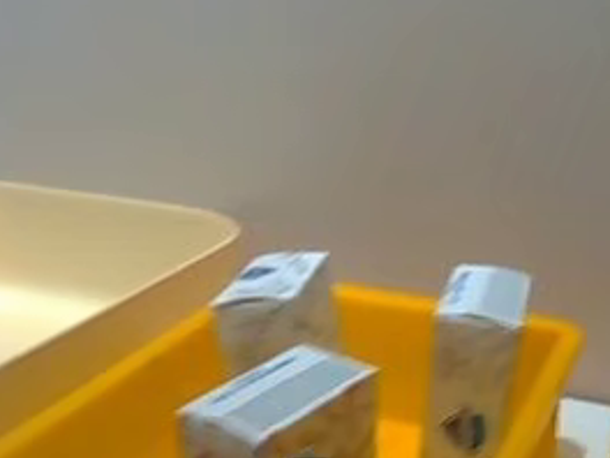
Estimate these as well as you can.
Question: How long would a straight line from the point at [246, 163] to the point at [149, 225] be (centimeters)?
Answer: 7.9 cm.

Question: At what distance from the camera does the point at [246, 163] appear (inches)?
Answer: 22.2 in.

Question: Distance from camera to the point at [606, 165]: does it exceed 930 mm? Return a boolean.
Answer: False

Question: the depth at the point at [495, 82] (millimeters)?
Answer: 479 mm.

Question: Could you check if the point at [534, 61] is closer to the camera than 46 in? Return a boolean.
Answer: True

